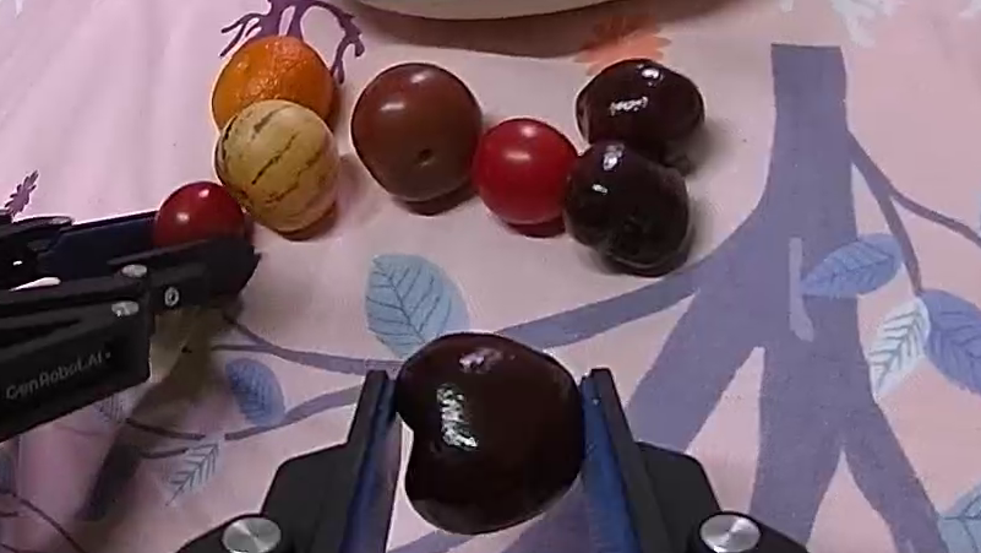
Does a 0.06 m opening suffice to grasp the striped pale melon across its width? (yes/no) yes
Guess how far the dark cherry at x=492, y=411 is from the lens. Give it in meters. Depth: 0.109 m.
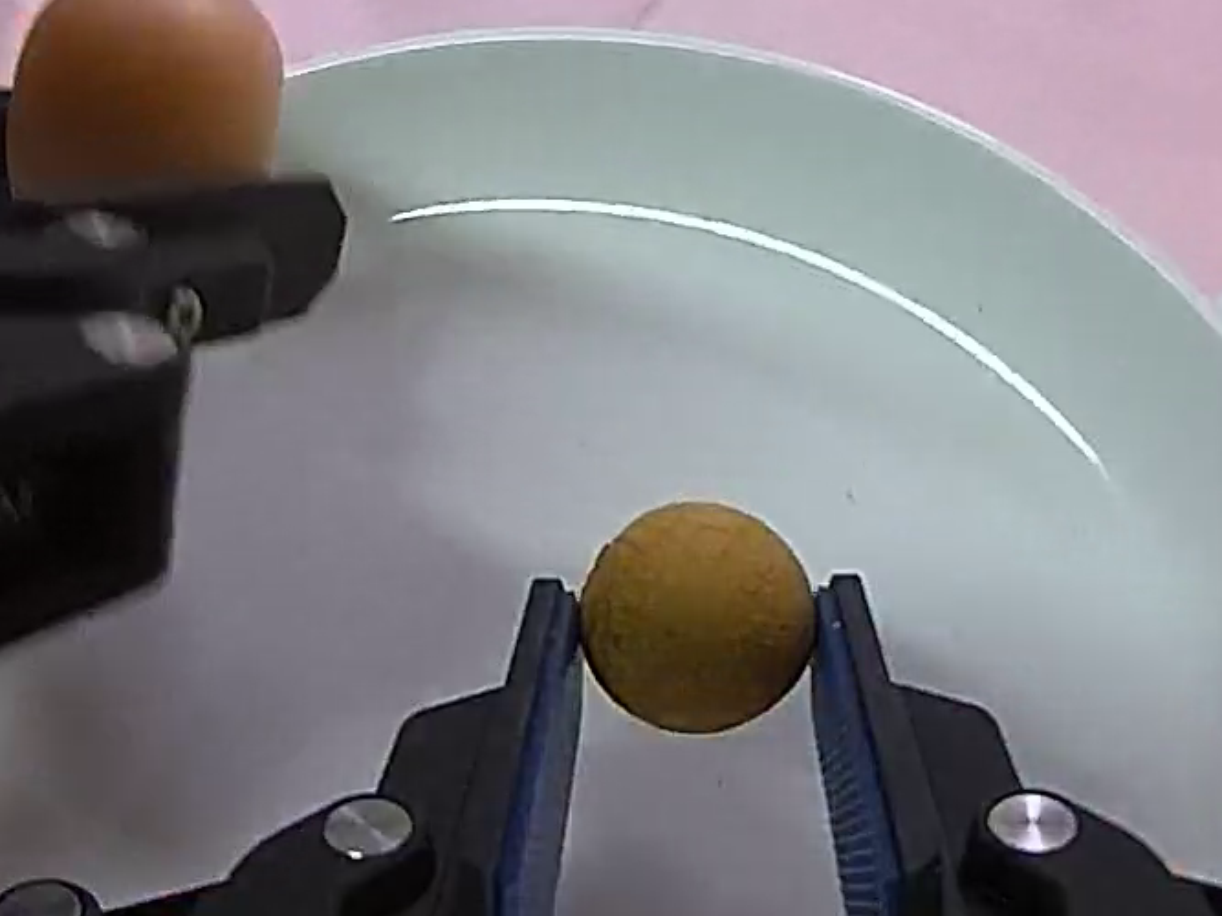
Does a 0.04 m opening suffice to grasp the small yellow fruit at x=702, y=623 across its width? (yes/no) yes
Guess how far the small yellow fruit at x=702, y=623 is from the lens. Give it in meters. Depth: 0.106 m.
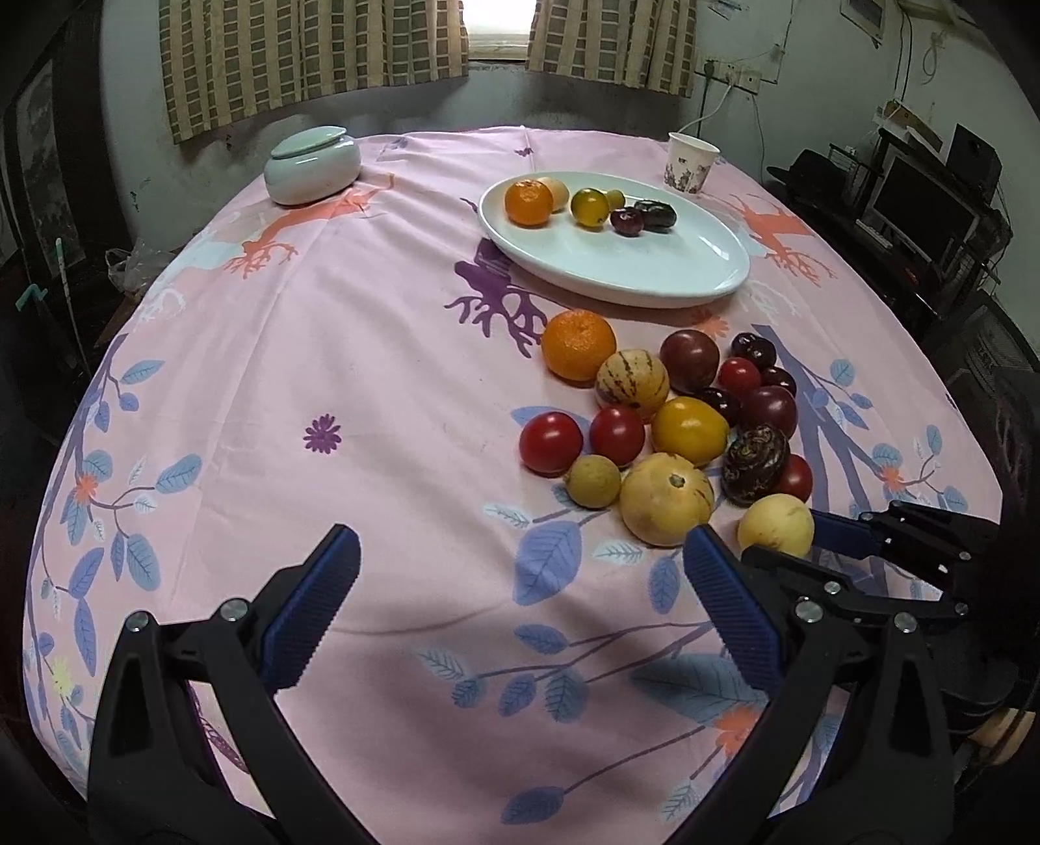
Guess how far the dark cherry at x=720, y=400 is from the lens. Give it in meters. Depth: 0.210 m.
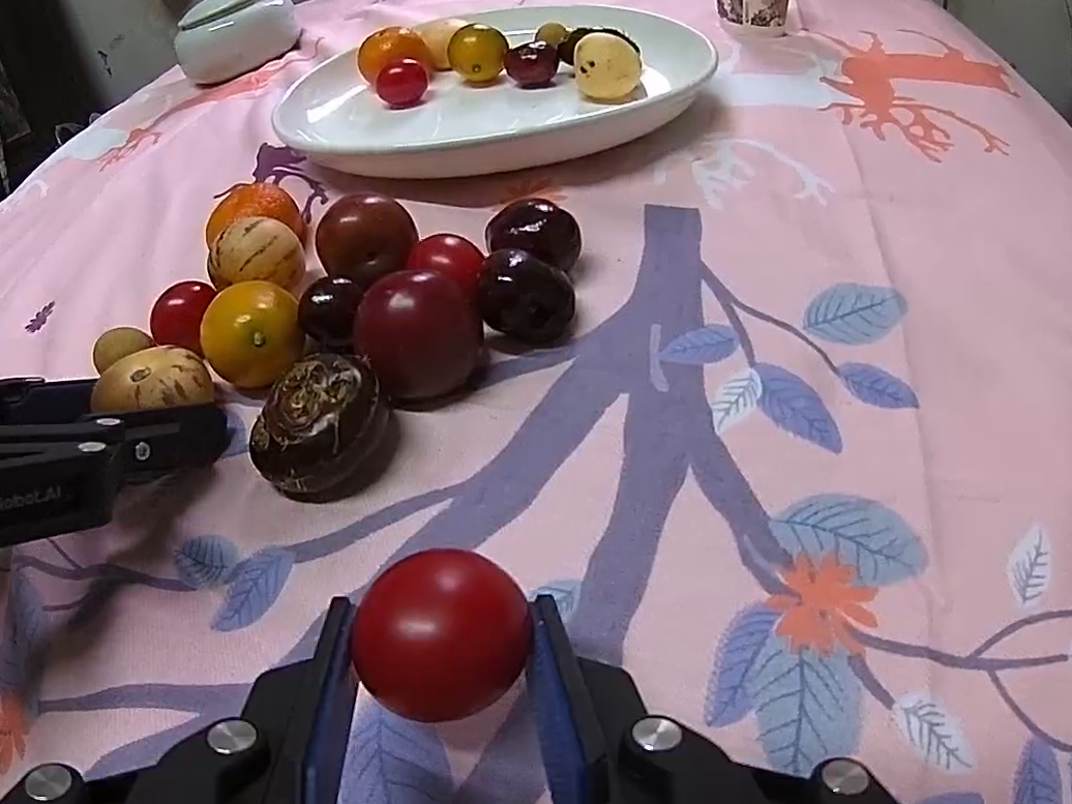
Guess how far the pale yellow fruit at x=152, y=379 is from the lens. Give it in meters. Depth: 0.193 m.
